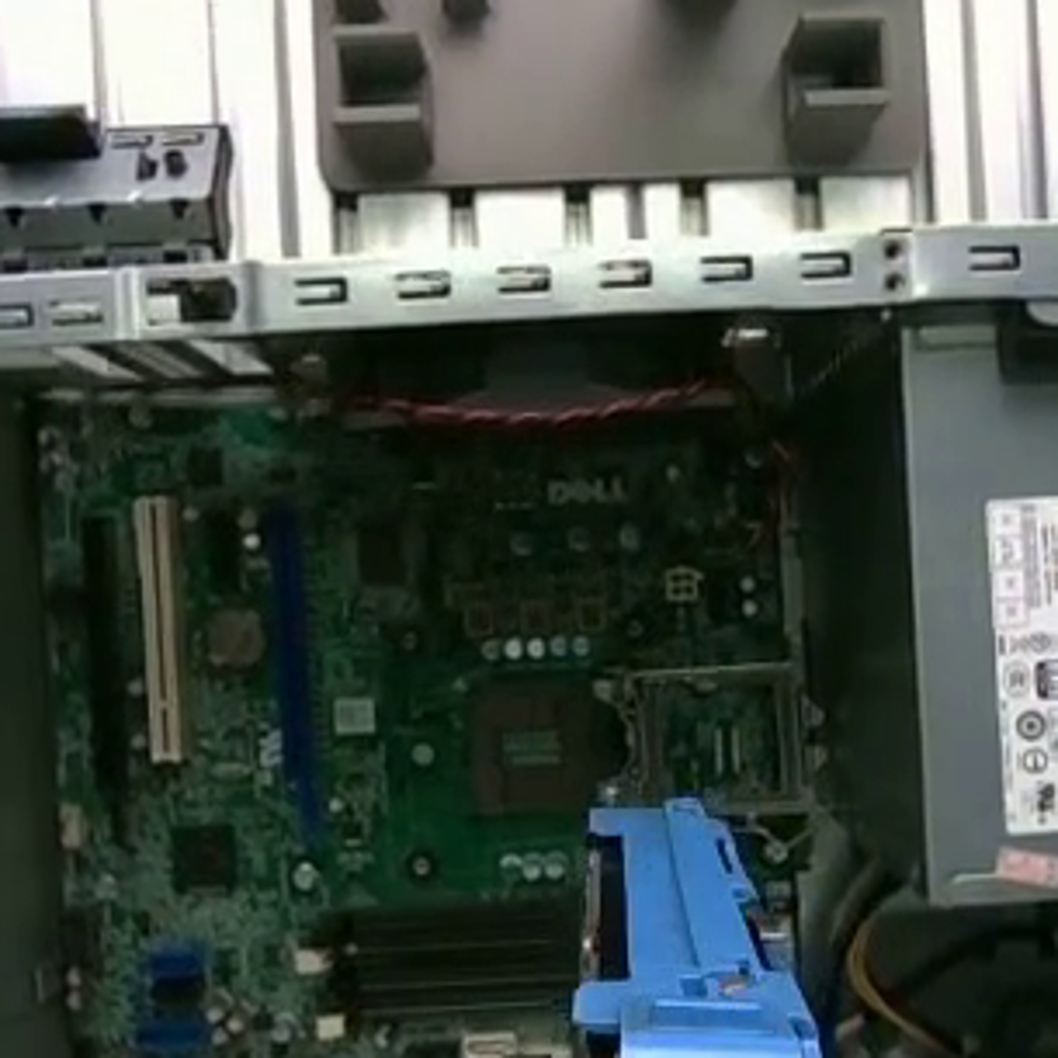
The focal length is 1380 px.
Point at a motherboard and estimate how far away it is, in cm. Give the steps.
Location: (365, 650)
Opposite edges: (62, 764), (810, 736)
Span in pixels = √((810 − 62)² + (764 − 736)²) = 749 px
Real span ≈ 24.5 cm
Depth = focal length × real span / span in pixels = 1380 × 24.5 / 749 = 45.1 cm
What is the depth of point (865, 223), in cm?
47.1
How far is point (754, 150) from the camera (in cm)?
46.6
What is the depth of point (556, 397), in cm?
31.0
